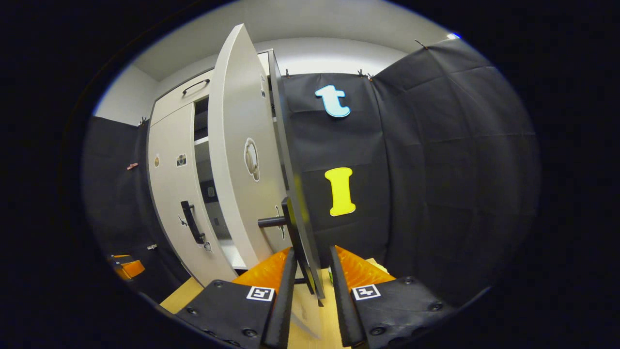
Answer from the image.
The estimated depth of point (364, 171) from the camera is 86.2 cm.
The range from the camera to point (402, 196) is 87.6 cm.
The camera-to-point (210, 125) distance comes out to 9.6 cm.
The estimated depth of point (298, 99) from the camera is 78.4 cm.
